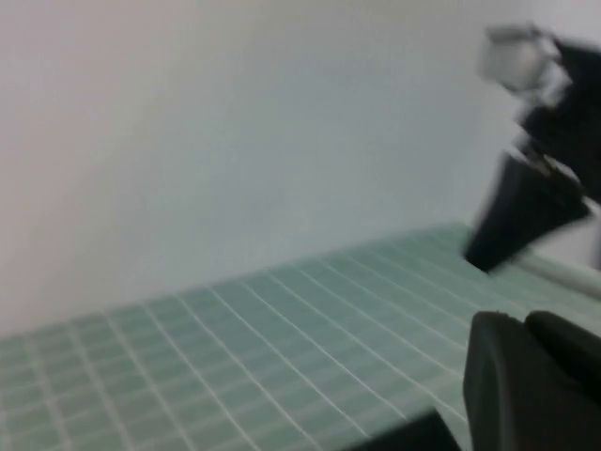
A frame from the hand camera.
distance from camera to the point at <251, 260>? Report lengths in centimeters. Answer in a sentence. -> In camera coordinates, the point at <251, 260> has a depth of 78.0 centimeters.
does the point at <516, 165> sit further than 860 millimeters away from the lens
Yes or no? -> no
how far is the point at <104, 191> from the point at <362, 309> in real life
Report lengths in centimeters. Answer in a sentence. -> In the real scene, the point at <362, 309> and the point at <104, 191> are separated by 33.4 centimeters, point to point.
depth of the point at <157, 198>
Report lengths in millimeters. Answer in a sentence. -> Along the camera's viewing axis, the point at <157, 198> is 659 millimeters out.
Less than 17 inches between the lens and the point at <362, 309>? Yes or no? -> no
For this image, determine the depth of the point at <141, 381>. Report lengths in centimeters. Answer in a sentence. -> Relative to the camera, the point at <141, 381> sits at a depth of 57.6 centimeters.
